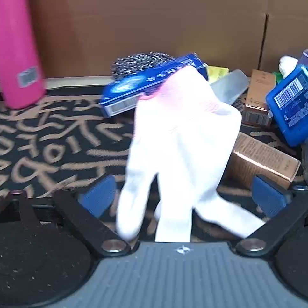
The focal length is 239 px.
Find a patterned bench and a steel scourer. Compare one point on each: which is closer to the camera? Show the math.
Patterned bench: at (11, 158), depth: about 19.4 cm
Steel scourer: at (138, 61), depth: about 27.8 cm
Compare the depths: 19.4 < 27.8
Answer: patterned bench
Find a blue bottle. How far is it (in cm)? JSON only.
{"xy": [301, 101], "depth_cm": 18.5}
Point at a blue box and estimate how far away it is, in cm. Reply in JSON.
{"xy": [151, 85], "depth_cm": 22.6}
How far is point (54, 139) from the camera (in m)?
0.218
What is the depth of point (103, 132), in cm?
22.8
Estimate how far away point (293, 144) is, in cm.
19.2
